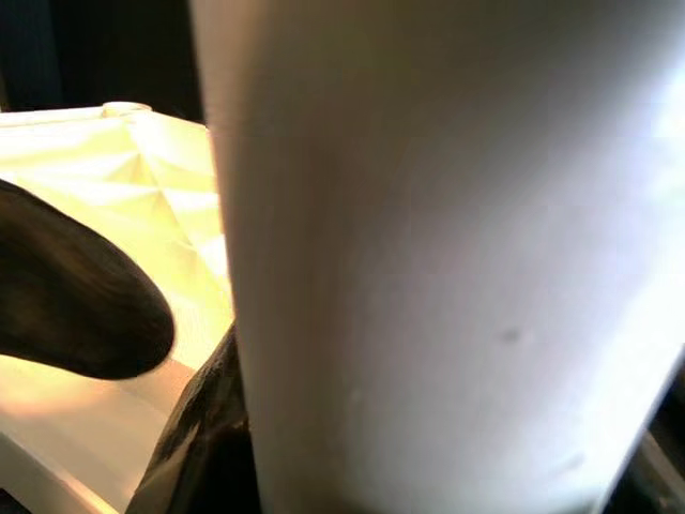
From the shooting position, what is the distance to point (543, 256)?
52 mm

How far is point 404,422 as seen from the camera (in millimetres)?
59

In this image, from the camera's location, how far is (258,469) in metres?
0.066

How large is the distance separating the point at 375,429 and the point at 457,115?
0.043 metres

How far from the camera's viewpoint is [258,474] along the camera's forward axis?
0.066 metres

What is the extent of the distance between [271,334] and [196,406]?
18mm

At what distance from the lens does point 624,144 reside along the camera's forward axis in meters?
0.049

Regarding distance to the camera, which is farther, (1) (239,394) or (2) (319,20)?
(1) (239,394)

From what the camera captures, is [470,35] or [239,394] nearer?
[470,35]

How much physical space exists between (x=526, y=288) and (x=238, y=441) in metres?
0.046

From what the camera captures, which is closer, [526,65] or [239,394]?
[526,65]

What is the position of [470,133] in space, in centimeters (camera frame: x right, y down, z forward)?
(1.4, -1.3, 4.8)

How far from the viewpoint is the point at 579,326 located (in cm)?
5.5

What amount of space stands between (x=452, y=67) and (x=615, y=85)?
0.018 m

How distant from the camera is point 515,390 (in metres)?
0.057

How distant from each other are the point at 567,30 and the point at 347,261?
0.035 m

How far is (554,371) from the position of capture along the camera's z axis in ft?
0.186

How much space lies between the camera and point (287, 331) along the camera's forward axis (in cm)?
6.0

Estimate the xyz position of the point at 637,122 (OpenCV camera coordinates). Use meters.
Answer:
(0.033, -0.014, 0.048)

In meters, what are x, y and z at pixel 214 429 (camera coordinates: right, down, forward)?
(-0.019, 0.026, 0.064)
